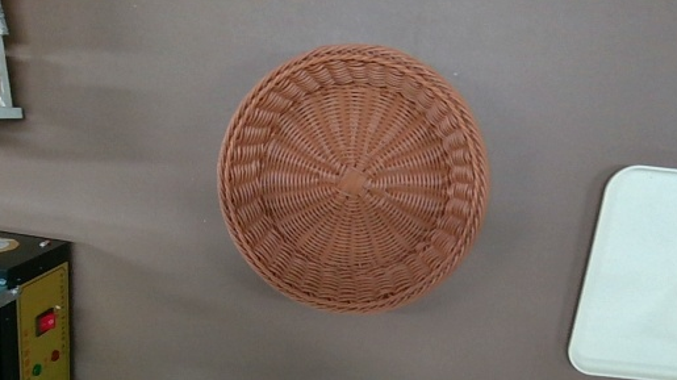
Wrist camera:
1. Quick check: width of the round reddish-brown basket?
About 290 mm
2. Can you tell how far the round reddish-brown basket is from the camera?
About 592 mm
